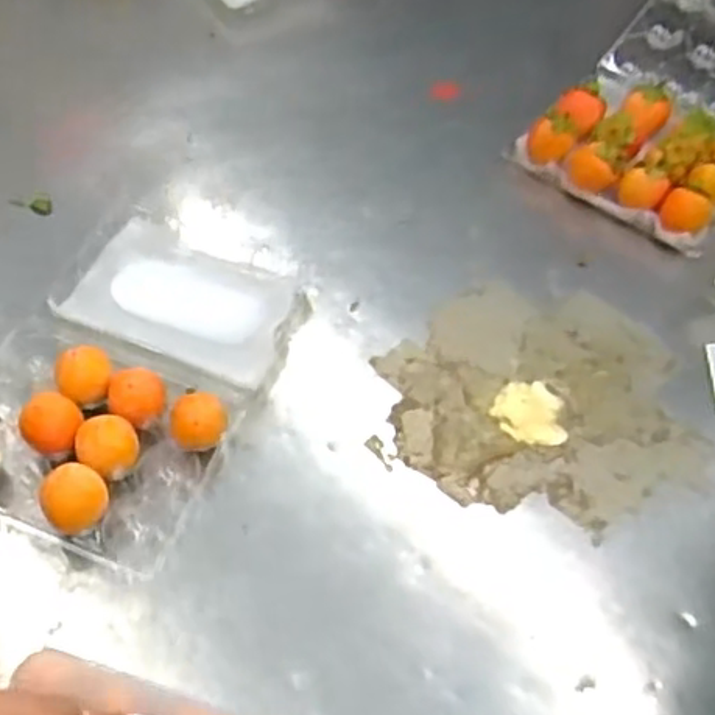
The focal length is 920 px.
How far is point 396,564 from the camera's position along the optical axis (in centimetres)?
61.4

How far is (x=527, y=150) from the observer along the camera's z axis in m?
0.825

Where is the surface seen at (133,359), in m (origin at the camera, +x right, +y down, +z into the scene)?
(-0.168, 0.001, 0.663)

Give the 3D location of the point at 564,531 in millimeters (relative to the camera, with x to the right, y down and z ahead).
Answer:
(133, 117, 635)

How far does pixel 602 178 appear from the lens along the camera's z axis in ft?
2.701

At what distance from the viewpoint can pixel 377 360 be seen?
2.283 ft

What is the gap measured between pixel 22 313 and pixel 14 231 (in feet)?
0.366

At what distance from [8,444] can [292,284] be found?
0.824 feet

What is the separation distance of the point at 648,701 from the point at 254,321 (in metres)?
0.363

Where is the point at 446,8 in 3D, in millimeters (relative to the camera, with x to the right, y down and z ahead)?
(91, -384, 1050)

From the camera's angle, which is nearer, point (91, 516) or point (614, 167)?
point (91, 516)

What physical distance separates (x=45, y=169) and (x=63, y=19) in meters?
0.261

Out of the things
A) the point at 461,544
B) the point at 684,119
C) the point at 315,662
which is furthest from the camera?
the point at 684,119

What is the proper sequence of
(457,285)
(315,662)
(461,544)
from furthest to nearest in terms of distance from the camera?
(457,285), (461,544), (315,662)

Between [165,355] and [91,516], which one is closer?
[91,516]

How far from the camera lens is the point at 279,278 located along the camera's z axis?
73.0 centimetres

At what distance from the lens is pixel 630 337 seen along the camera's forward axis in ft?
2.468

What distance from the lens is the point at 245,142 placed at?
2.719ft

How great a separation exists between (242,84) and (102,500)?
47.5 centimetres

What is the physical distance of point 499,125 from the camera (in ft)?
2.902

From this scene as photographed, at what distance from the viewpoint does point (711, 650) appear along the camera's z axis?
60.1 centimetres

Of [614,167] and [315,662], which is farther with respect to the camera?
[614,167]

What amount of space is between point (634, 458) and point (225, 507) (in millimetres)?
286
